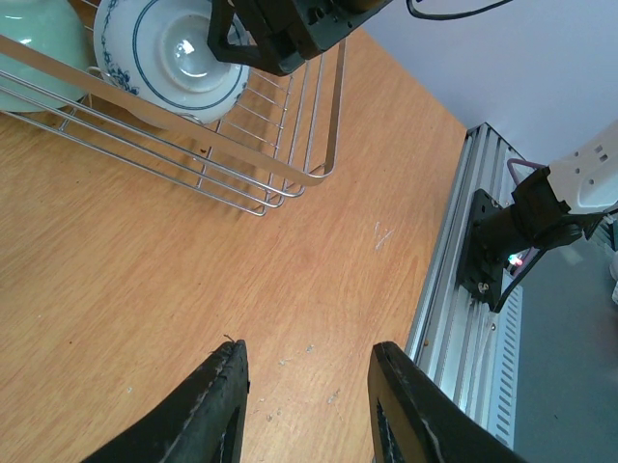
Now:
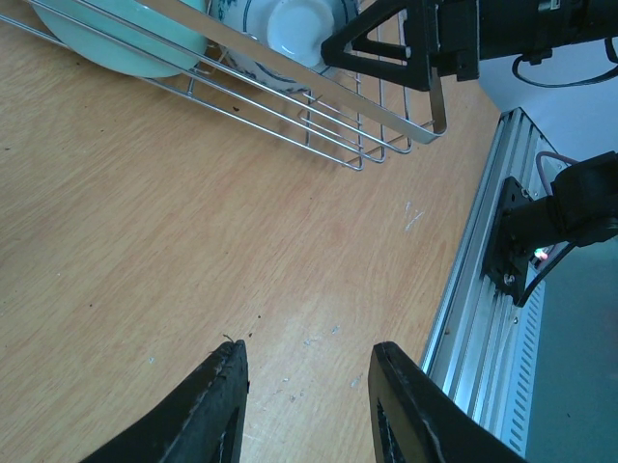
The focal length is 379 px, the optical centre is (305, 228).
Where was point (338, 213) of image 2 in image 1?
[307, 238]
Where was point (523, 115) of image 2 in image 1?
[490, 129]
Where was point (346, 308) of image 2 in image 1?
[319, 327]
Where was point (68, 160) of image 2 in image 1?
[46, 211]
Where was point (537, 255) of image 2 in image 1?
[512, 261]
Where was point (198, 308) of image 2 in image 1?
[173, 337]
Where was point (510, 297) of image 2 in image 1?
[486, 305]
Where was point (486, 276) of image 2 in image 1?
[460, 286]
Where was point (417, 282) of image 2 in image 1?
[390, 297]
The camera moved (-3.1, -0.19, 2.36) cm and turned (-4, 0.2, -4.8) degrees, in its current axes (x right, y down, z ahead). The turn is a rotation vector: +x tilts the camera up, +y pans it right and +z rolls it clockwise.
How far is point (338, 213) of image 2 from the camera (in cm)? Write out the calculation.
Match in image 1: (307, 238)
Lens distortion: small
Without the rotation = (307, 238) rotated by (4, -0.2, 4.8) degrees = (306, 212)
Shift in x = 306 - 338 = -32 px
Pixels from centre = 306 - 305 = 1 px
Depth = (focal length × move right - pixels from centre × move ahead) / shift = (379 × (-3.1) - 1 × 2.36) / (-32) = (-1174.9 - 2.36) / (-32) = -1177.26 / (-32) = 36.8 cm
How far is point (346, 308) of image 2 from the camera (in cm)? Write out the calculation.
Match in image 1: (319, 327)
Lens distortion: small
Without the rotation = (319, 327) rotated by (4, -0.2, 4.8) degrees = (310, 300)
Shift in x = 310 - 346 = -36 px
Pixels from centre = 310 - 305 = 5 px
Depth = (focal length × move right - pixels from centre × move ahead) / shift = (379 × (-3.1) - 5 × 2.36) / (-36) = (-1174.9 - 11.8) / (-36) = -1186.7 / (-36) = 33.0 cm
